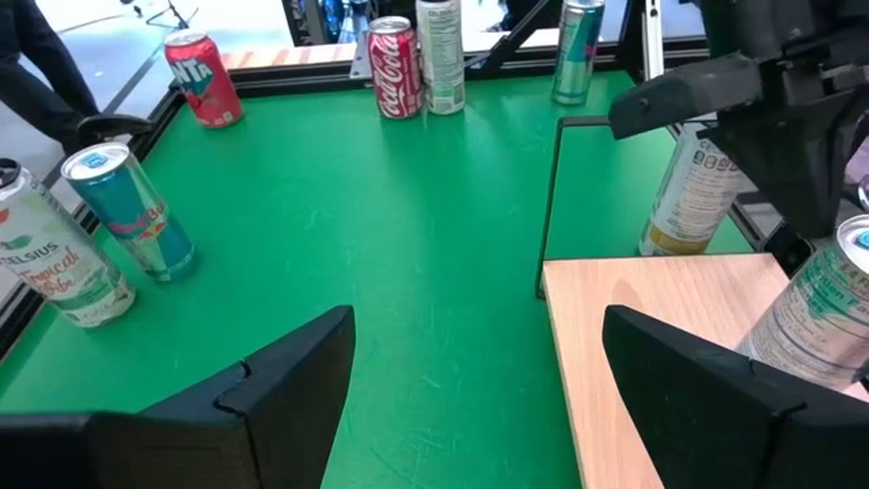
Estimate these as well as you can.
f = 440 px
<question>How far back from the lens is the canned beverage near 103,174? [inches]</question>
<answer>approx. 14 in</answer>
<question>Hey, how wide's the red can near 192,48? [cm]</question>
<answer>approx. 6 cm</answer>
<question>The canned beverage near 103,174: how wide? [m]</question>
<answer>approx. 0.05 m</answer>
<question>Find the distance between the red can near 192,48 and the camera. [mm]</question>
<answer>approx. 574 mm</answer>
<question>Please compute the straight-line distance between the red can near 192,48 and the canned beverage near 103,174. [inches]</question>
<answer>approx. 12 in</answer>
